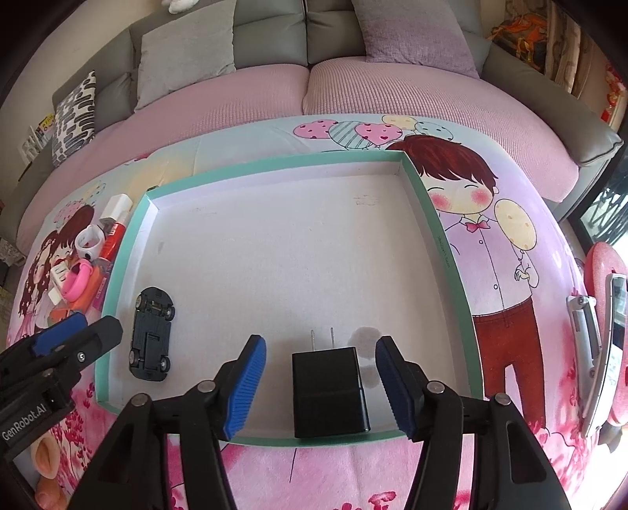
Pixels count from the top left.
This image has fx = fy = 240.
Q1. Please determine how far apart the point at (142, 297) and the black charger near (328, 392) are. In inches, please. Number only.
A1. 6.0

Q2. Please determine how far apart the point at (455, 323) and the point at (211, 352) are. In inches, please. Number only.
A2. 7.1

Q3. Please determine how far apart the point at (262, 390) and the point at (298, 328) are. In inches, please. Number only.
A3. 2.0

